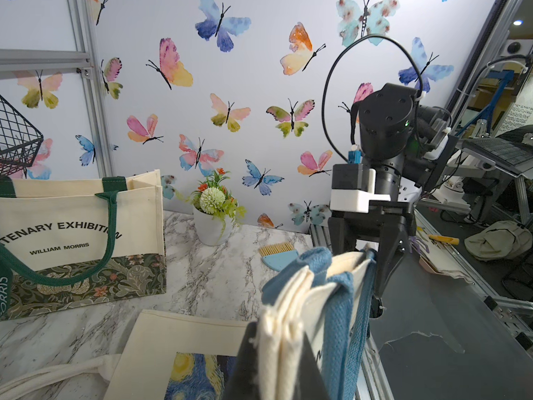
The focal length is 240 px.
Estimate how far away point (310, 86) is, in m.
0.689
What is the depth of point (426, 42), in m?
0.634
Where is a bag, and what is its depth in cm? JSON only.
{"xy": [35, 248], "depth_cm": 38.7}
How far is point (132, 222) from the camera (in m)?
0.451
